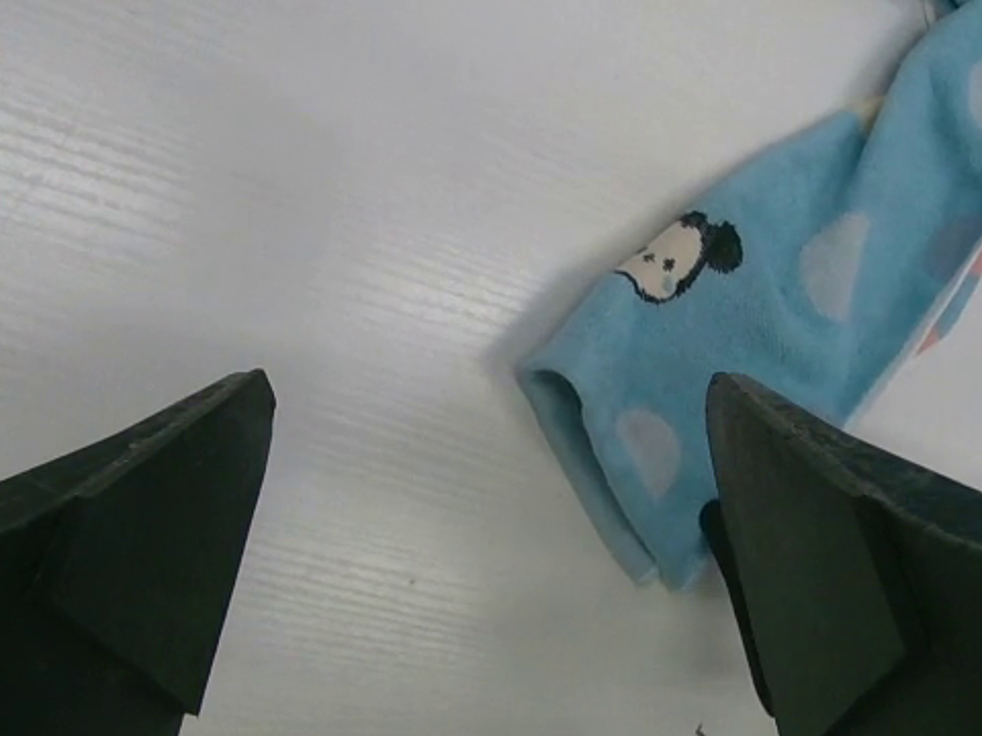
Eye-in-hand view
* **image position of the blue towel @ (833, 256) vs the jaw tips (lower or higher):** higher
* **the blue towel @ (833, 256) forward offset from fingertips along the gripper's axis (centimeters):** 15.2
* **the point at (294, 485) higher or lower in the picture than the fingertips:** lower
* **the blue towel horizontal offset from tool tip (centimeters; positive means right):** +14.3
